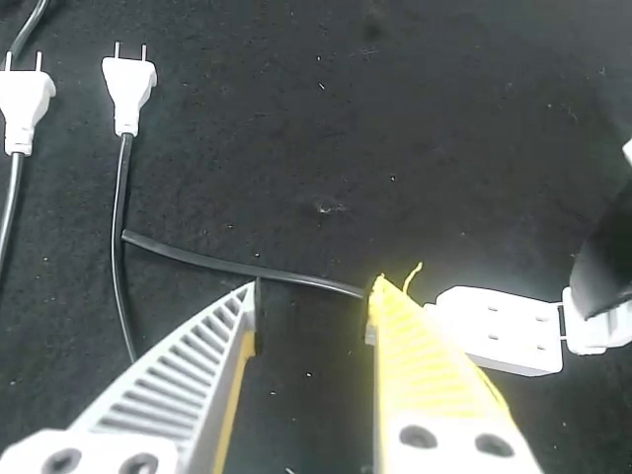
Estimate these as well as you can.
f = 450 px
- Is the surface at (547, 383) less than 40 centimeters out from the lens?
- yep
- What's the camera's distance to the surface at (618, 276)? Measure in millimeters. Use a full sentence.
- The surface at (618, 276) has a depth from the camera of 122 millimeters.
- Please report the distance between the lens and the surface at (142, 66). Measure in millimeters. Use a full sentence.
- From where the picture was taken, the surface at (142, 66) is about 224 millimeters away.
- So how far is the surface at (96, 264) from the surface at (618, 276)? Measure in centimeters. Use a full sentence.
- The distance separating the surface at (96, 264) and the surface at (618, 276) is roughly 18 centimeters.
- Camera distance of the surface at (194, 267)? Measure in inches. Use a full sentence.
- Along the camera's viewing axis, the surface at (194, 267) is 8 inches out.
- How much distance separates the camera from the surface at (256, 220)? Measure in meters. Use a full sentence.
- The surface at (256, 220) is at a depth of 0.21 meters.
